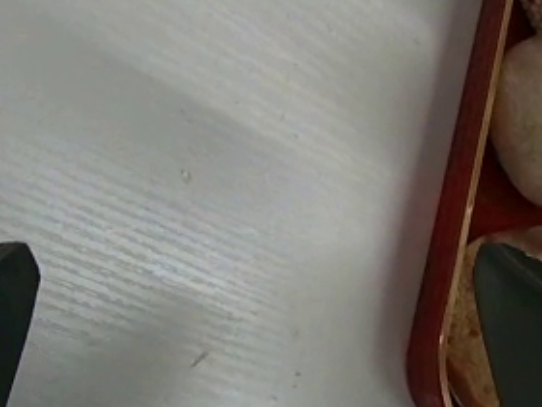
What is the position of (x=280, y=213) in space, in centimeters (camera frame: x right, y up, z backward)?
(0.3, -0.2, -20.4)

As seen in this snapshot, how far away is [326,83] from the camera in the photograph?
221mm

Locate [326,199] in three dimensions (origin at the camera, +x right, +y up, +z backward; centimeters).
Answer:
(1.6, 0.1, -21.4)

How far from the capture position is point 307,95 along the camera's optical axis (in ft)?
0.710

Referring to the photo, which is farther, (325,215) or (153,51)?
(325,215)

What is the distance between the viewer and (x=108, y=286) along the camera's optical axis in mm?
175

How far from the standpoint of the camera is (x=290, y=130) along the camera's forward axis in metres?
0.211

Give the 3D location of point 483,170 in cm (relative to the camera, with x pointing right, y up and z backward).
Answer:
(7.1, 1.1, -24.9)

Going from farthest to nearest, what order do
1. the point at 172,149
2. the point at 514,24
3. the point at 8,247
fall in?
the point at 514,24, the point at 172,149, the point at 8,247

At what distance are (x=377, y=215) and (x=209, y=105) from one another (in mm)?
62

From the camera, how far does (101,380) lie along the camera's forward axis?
0.558 ft

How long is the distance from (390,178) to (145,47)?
85mm

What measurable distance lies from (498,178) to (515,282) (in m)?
0.136

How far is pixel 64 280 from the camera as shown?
0.169 m

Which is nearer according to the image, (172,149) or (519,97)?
(172,149)

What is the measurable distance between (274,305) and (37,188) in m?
0.068

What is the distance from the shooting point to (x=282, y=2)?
0.217 meters

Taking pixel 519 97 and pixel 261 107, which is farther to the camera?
pixel 519 97

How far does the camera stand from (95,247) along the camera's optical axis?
174 millimetres

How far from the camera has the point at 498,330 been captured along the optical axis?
0.134 metres

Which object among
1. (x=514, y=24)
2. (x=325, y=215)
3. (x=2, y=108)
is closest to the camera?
(x=2, y=108)

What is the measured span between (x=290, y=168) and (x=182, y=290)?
0.155 ft
